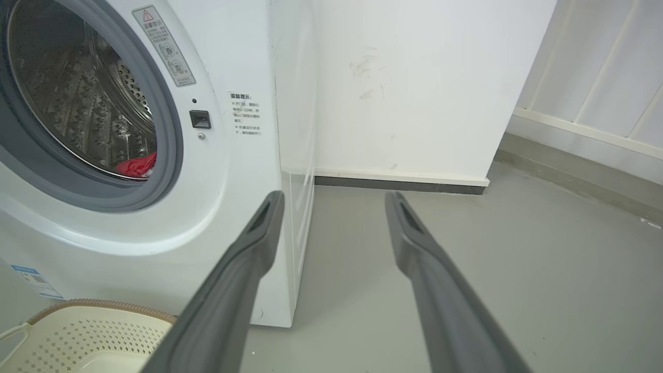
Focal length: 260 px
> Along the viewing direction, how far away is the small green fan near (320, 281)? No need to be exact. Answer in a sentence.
I don't see the small green fan anywhere in the frame.
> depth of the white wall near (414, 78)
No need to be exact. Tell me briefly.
Around 81 centimeters.
